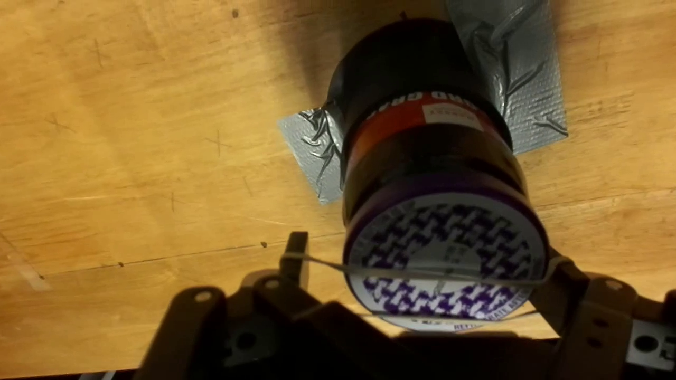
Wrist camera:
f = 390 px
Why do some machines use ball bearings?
Ball bearings reduce friction so that parts can turn smoothly.

If you measured from the camera, how much farther would the point at <48, 159> be than the point at <340, 47>? Give it in cm. Number only.
6.2

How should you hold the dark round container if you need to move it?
Grip its sides firmly and keep it level

Say the depth of the point at <486, 241>. Give it in cm. Number only.
12.2

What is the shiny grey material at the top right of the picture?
It is a wrinkled strip of silver tape that looks like duct tape.

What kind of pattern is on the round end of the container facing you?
A purple and white woven-looking pattern

How far does the point at <432, 150> lie from the point of view of this shot? Give it in cm. Number only.
13.3

